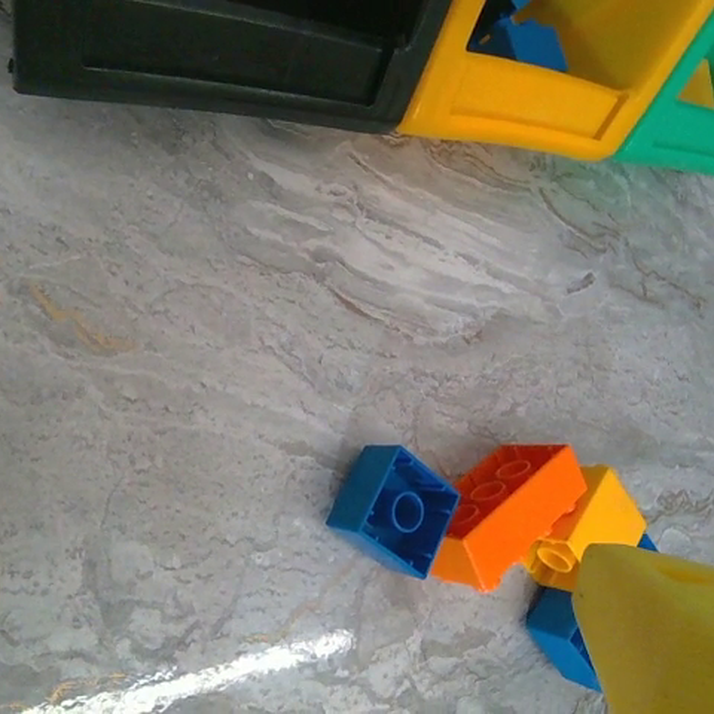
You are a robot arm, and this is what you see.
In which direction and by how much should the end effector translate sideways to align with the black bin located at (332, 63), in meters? Roughly 0.014 meters right.
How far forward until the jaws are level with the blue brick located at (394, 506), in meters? Close to 0.079 meters.
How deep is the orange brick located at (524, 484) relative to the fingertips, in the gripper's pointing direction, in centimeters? That'd be 9.6 centimeters.
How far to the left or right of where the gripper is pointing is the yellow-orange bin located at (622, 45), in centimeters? That's 13.9 centimeters right.
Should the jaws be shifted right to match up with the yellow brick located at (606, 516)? Yes.
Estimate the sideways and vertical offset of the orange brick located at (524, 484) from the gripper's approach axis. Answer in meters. You'd move 0.085 meters right and 0.055 meters down.
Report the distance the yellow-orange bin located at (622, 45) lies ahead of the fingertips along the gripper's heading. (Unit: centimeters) Roughly 20.2 centimeters.
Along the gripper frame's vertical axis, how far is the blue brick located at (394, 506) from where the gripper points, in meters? It's 0.052 meters down in the gripper's frame.
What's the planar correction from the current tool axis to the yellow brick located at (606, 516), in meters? Move 0.122 meters right and 0.076 meters down.
